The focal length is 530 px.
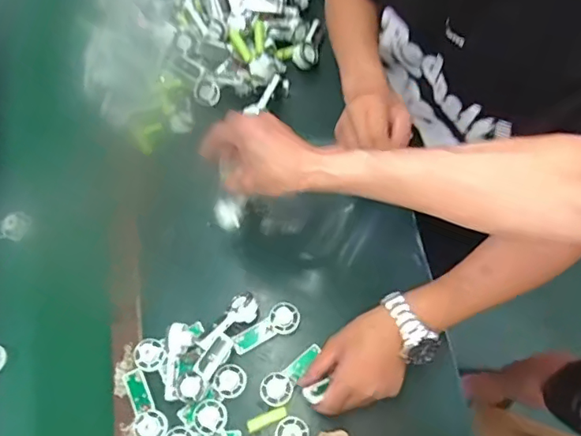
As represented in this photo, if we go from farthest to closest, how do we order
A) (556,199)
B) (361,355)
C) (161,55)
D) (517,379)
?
1. (517,379)
2. (161,55)
3. (361,355)
4. (556,199)

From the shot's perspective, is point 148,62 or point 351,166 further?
point 148,62

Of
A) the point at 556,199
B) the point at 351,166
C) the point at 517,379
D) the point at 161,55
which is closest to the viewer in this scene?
the point at 556,199

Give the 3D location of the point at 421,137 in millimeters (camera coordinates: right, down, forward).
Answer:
(191, -116, 773)

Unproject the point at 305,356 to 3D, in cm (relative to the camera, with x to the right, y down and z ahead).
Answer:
(1.9, 17.8, 68.4)

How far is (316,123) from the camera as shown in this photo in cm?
85.8

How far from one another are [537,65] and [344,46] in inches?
10.41

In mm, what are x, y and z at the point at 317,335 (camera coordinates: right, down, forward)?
(36, 155, 703)

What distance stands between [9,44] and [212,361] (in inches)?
28.65

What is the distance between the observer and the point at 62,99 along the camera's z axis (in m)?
1.009

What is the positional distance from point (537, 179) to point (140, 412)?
523 mm

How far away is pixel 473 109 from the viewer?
0.649 metres

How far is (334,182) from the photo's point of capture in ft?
1.708

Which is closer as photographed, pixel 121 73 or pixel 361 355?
pixel 361 355

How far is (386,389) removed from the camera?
602mm

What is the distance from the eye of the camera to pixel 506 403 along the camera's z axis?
1.147 meters

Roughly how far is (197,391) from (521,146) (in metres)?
0.462

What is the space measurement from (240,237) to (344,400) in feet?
1.102

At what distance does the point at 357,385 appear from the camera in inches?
23.57

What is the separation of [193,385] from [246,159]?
0.293 metres

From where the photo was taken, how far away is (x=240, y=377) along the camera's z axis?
0.676 meters

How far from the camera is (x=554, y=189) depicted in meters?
0.410
